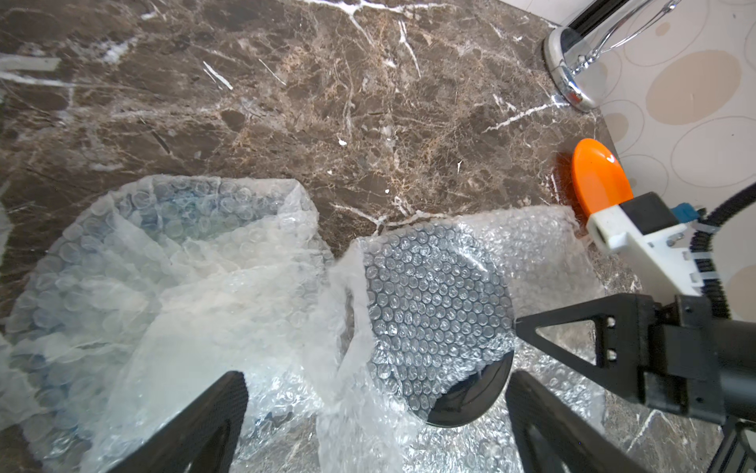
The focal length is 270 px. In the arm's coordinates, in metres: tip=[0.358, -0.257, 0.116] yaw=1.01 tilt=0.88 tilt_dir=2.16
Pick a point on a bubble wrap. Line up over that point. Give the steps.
Bubble wrap: at (185, 271)
Spot straight below the gripper: (321, 363)
Gap right in the image ≈ -0.075 m
Gap up in the image ≈ 0.045 m
Image right, in the arm's axes = (cos(yaw), sin(yaw)) = (cos(1.01), sin(1.01)) = (0.532, 0.847)
Image up, in the arm's axes = (-sin(yaw), cos(yaw)) = (-0.847, 0.532)
Move = gap right × image right + gap up × image up = -0.075 × (0.532, 0.847) + 0.045 × (-0.847, 0.532) = (-0.078, -0.040) m
New position = tip + move = (0.358, -0.257) + (-0.078, -0.040) = (0.280, -0.297) m
Distance to move = √((-0.078)² + (-0.040)²) = 0.088 m
Lined up already (within 0.02 m)? 0.088 ≥ 0.02, so no
